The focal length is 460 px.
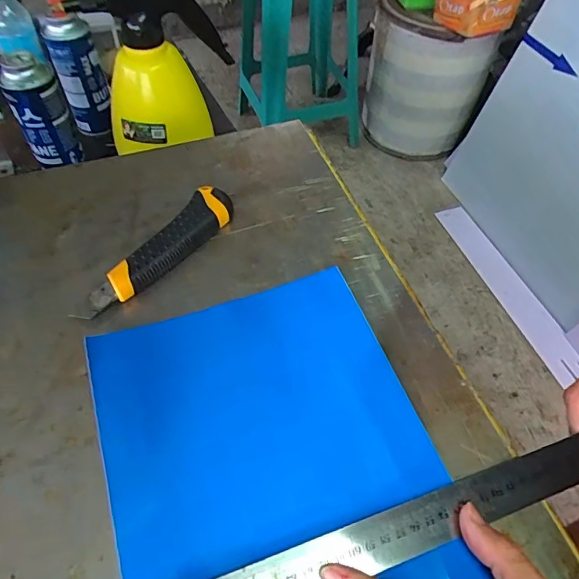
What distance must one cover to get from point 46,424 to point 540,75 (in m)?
1.596

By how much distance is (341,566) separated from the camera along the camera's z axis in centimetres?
26.0

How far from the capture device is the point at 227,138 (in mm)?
488

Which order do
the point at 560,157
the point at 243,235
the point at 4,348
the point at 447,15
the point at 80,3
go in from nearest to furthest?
the point at 4,348, the point at 243,235, the point at 80,3, the point at 447,15, the point at 560,157

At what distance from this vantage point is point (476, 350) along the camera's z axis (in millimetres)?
1218

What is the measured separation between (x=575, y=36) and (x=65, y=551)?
5.512ft

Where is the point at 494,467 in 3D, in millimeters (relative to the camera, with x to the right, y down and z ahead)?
(135, 118, 301)

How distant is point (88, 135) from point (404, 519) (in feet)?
2.417

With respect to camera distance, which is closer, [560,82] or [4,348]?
[4,348]

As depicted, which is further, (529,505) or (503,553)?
(529,505)

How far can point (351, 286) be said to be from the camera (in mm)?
386

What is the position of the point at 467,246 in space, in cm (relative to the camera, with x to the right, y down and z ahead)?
(54.5, -13.2, 138.6)

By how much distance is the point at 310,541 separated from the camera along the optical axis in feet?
0.891

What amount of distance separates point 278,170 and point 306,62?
155.1cm

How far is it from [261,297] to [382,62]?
1.439 metres

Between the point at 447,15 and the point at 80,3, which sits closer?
the point at 80,3

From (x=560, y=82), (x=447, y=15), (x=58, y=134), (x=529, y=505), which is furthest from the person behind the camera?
(x=560, y=82)

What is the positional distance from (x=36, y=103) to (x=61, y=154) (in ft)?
0.246

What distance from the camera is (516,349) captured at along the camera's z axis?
1207mm

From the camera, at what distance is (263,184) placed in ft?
1.487

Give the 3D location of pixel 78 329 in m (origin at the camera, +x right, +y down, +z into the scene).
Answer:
(-0.162, 0.030, 0.352)

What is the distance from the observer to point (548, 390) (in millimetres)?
1154

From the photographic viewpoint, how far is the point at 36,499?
28.5cm
